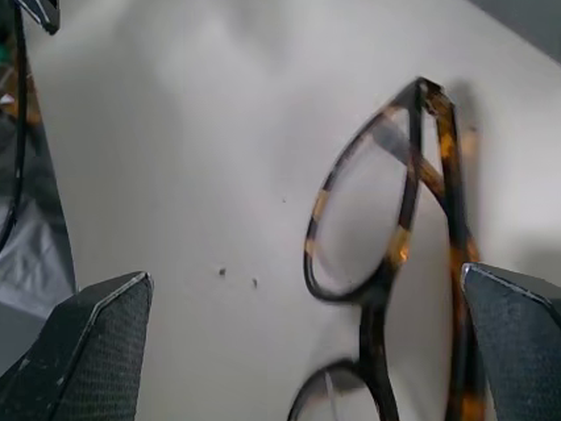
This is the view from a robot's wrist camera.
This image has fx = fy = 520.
which is nearer, the surface at <404, 229> or the surface at <229, 249>
The surface at <404, 229> sits closer.
How much greater is the camera distance to the surface at <290, 372> than to the surface at <556, 341> in cm?
Approximately 7.2 cm.
Tell me how far into the scene the surface at <519, 54> sits, measured from the camera. (in cm)
The camera is 14.7 cm from the surface at <519, 54>.
Camera distance of the surface at <295, 326> in cm?
About 15.0 cm from the camera.
What is the distance between the surface at <556, 341> and the surface at <295, 326>, measured point to point in cm?
~8.6 cm
What is the distance between the surface at <519, 54> and the surface at <229, 249>, measured point to point in cm?
Approximately 10.4 cm.
Check whether the distance from the camera to the surface at <291, 129> is below 10 cm.
No.
